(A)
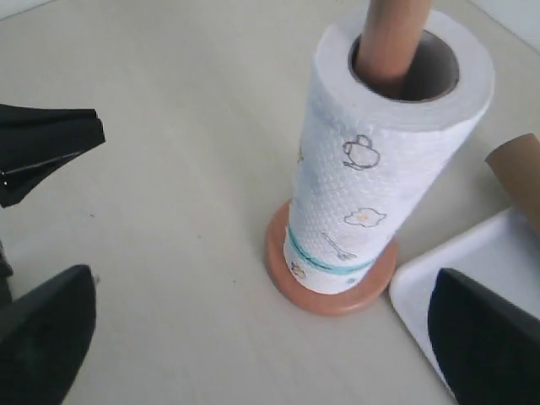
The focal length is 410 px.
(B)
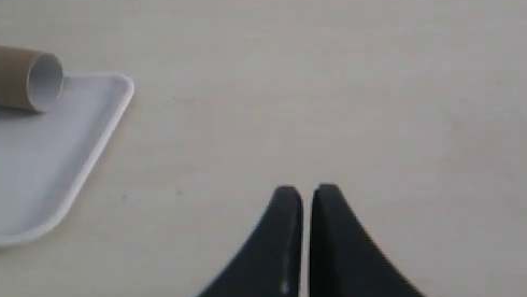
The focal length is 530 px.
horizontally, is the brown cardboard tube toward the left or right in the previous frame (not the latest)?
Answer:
Right
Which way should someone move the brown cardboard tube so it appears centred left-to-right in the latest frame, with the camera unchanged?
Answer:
Right
